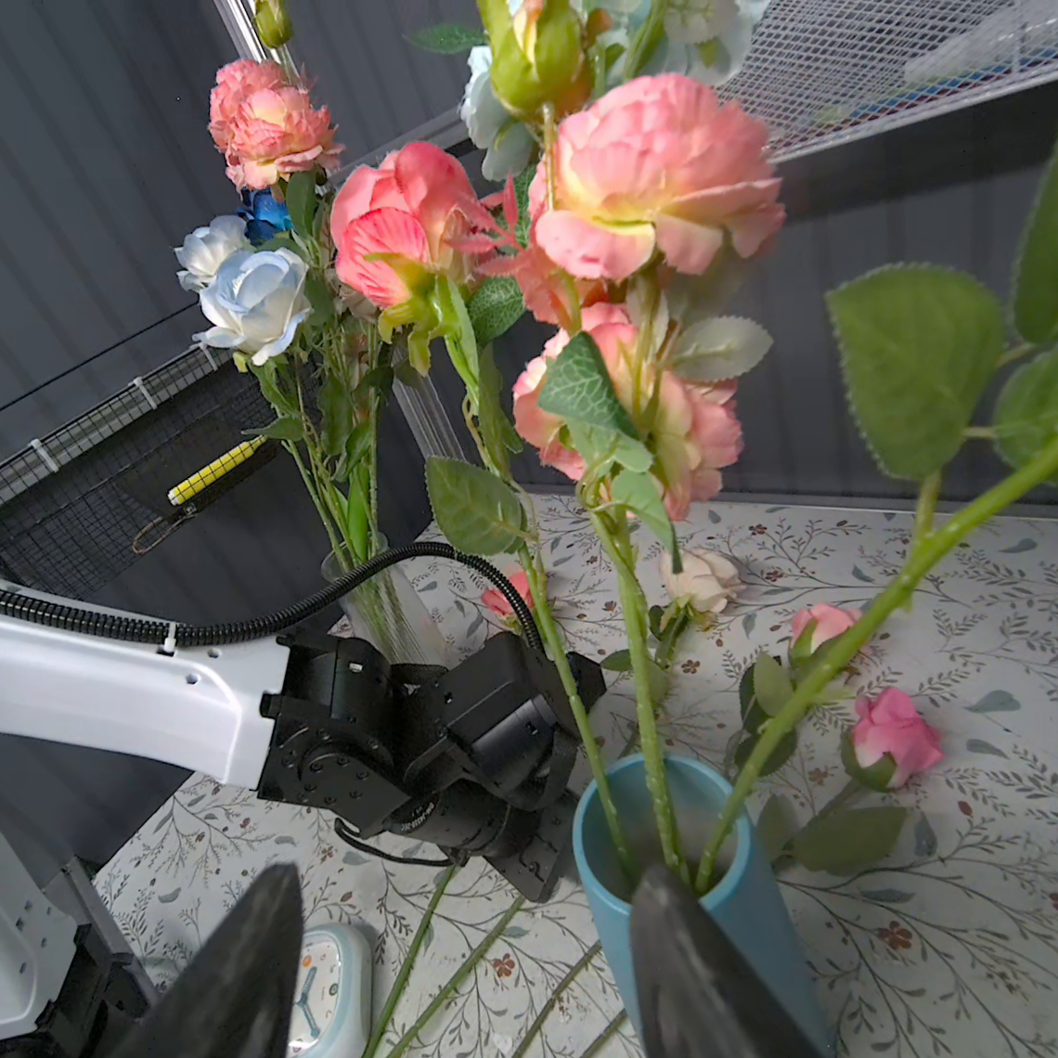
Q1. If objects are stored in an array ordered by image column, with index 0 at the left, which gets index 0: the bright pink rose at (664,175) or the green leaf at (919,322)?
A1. the bright pink rose

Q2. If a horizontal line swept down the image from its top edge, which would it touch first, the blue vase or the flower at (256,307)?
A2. the flower

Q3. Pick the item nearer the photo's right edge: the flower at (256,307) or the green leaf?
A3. the green leaf

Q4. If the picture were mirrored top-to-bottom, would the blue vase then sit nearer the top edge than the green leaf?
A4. yes

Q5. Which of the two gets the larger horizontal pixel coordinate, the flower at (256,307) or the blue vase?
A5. the blue vase

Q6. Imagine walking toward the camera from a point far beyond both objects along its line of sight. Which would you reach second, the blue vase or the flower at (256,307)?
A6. the blue vase

